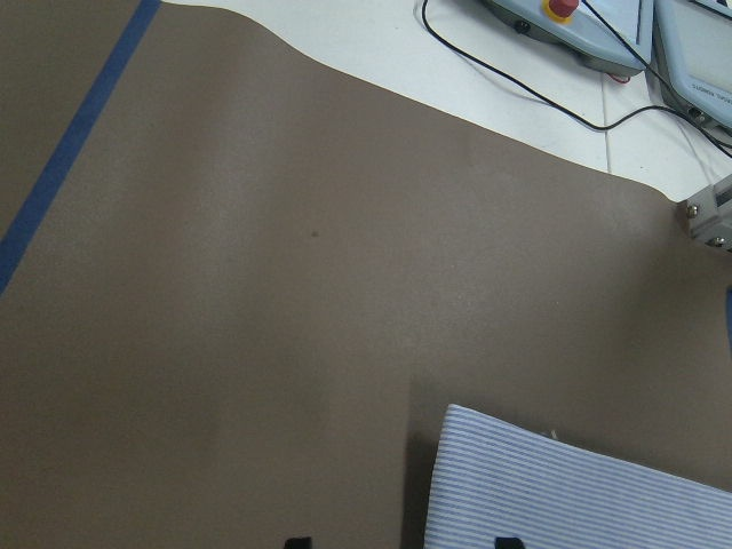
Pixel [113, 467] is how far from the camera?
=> 20.1 centimeters
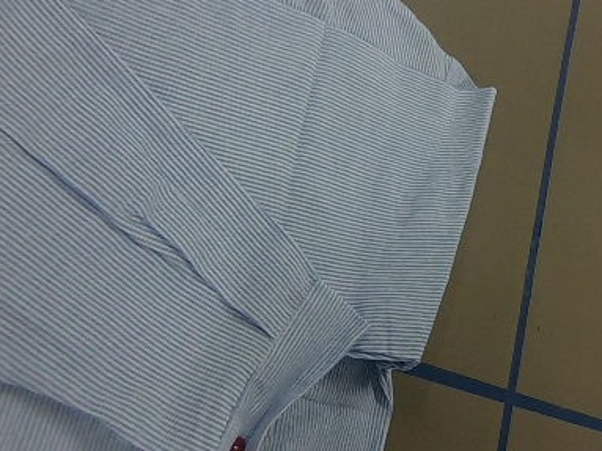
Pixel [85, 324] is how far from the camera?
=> 34.3 centimeters
